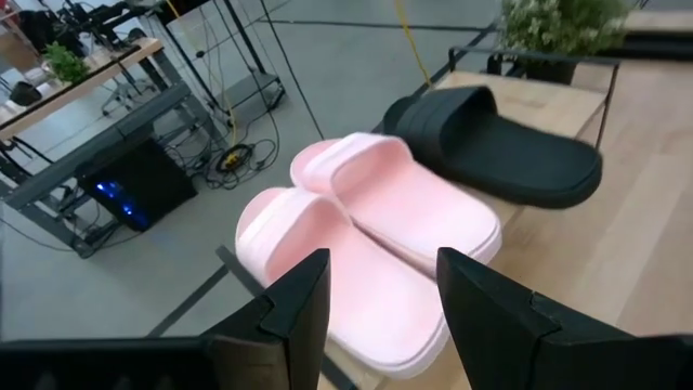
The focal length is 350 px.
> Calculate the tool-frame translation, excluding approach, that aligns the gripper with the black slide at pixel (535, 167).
Aligning the claw with the black slide at pixel (535, 167) in the gripper's frame takes 0.151 metres to the right and 0.023 metres down.
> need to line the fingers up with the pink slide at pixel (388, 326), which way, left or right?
With respect to the fingers, the pink slide at pixel (388, 326) is located on the right.
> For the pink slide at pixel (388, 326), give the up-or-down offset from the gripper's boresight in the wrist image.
Seen from the wrist camera, the pink slide at pixel (388, 326) sits off the gripper axis vertically, at 0.112 metres down.
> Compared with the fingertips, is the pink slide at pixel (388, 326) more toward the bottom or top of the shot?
The pink slide at pixel (388, 326) is nearer the bottom of the shot than the fingertips.
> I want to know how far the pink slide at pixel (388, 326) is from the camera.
Seen from the camera, the pink slide at pixel (388, 326) lies at a depth of 0.245 metres.
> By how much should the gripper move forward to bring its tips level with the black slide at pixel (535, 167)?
Projected onto the approach axis, the distance from the fingertips to the black slide at pixel (535, 167) comes to 0.198 metres.
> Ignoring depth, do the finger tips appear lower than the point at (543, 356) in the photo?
No.
